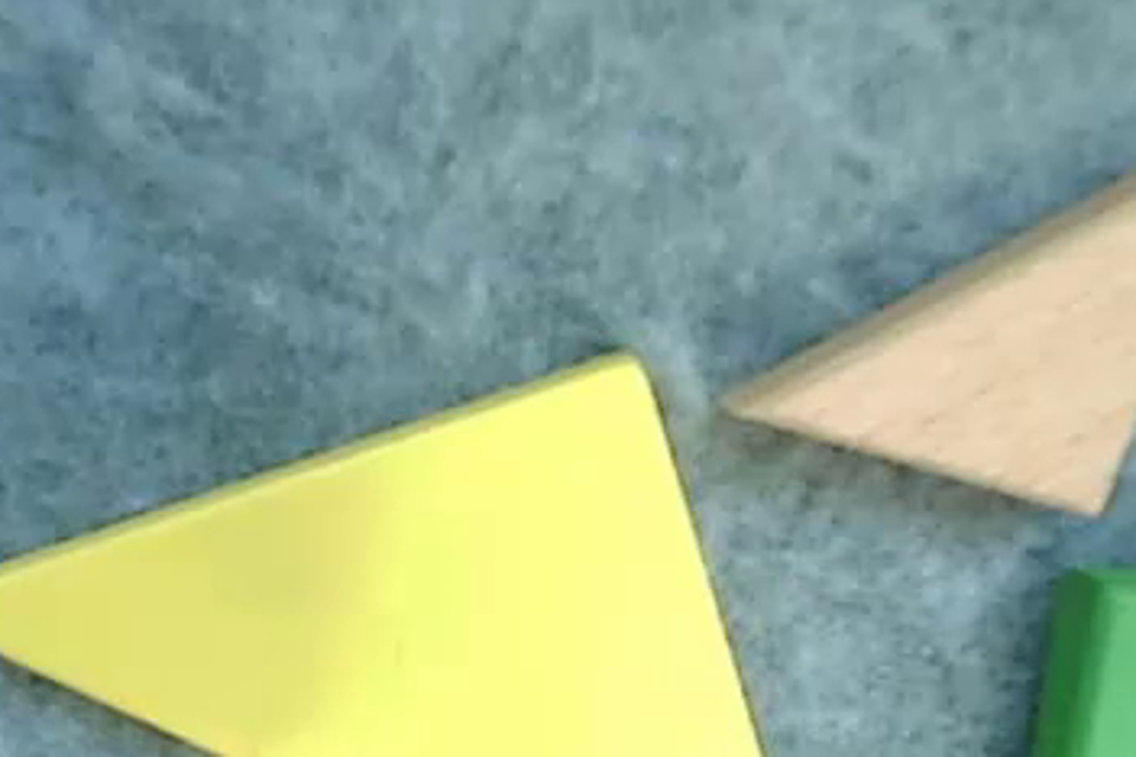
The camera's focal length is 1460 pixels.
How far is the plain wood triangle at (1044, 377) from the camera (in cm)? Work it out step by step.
Actual size ≈ 2.4 cm
Edge pixels: (980, 257), (1109, 496)
Size in pixels = √((1109 - 980)² + (496 - 257)²) = 272 px
Distance = focal length × actual size / size in pixels = 1460 × 2.4 / 272 = 12.9 cm
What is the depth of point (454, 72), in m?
0.129
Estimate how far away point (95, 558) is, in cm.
13.0
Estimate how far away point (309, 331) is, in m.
0.133
